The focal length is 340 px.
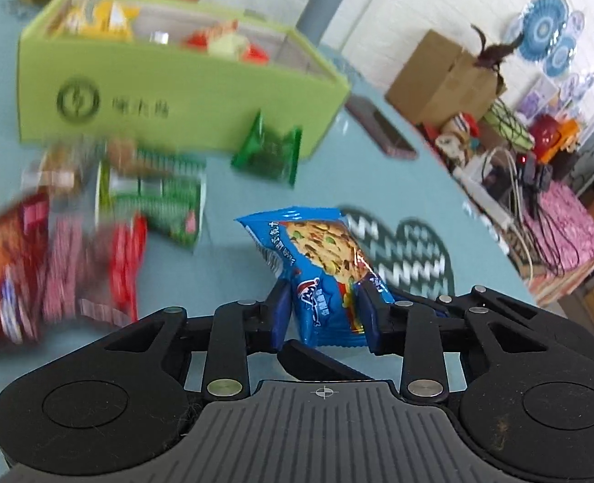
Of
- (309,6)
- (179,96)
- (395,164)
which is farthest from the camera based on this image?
(309,6)

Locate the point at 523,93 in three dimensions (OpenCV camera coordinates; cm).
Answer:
(92.4, -59.1, 107.1)

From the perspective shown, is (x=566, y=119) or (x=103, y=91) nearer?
(x=103, y=91)

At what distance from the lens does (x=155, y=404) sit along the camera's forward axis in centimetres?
5.7

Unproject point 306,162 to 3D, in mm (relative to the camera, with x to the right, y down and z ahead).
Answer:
(10, -82, 346)

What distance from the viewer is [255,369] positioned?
0.19 m

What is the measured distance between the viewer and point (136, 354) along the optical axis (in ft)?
0.24

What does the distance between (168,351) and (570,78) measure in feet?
5.89

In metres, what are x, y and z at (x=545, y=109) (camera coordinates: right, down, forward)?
(1.146, -0.592, 1.179)

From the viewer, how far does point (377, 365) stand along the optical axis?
0.731 ft

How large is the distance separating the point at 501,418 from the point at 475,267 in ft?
1.17

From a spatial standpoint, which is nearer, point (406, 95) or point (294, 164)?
point (294, 164)

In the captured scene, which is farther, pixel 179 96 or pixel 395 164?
pixel 395 164

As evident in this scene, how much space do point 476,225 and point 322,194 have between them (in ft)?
0.83

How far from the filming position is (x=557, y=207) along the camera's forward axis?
3.821ft

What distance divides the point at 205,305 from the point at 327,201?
0.16 m

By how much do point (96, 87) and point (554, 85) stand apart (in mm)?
1646

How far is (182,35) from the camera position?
317 millimetres

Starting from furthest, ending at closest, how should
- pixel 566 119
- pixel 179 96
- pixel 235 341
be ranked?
pixel 566 119 > pixel 179 96 > pixel 235 341

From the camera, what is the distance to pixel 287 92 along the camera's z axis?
262mm

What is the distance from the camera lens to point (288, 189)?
30.4cm

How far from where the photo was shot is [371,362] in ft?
0.73

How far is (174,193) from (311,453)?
0.20 meters
